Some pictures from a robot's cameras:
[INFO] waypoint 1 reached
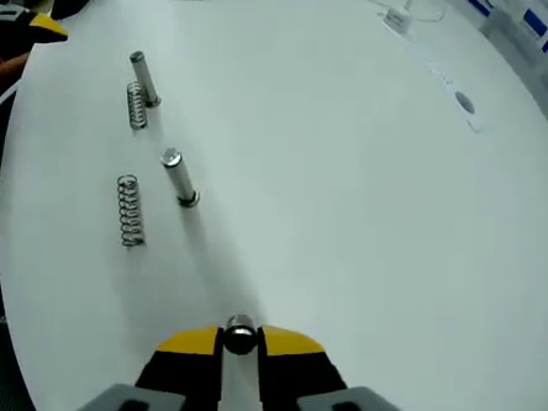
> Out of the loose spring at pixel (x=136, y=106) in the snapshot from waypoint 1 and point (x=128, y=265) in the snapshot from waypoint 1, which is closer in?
point (x=128, y=265) in the snapshot from waypoint 1
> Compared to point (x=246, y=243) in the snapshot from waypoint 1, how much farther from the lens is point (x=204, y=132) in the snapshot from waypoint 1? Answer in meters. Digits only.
0.027
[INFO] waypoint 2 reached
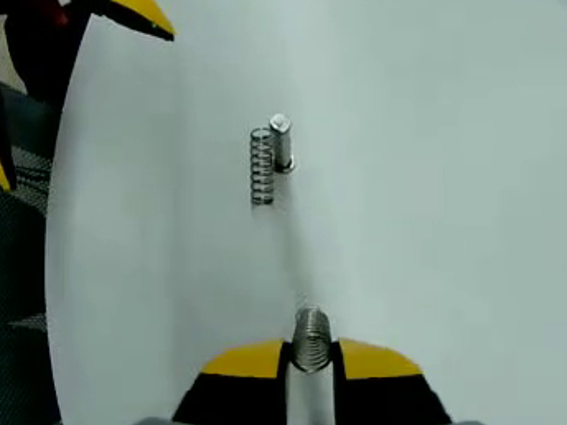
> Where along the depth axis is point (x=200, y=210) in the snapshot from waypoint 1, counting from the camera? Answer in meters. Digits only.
0.180
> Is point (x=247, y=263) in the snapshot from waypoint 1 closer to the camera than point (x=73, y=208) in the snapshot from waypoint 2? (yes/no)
Yes.
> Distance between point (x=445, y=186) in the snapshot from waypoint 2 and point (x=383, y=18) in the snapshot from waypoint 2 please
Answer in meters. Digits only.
0.164
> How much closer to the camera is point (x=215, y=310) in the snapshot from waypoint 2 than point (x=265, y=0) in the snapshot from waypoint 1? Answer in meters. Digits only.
0.085
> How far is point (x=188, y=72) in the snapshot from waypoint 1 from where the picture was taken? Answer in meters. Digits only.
0.228
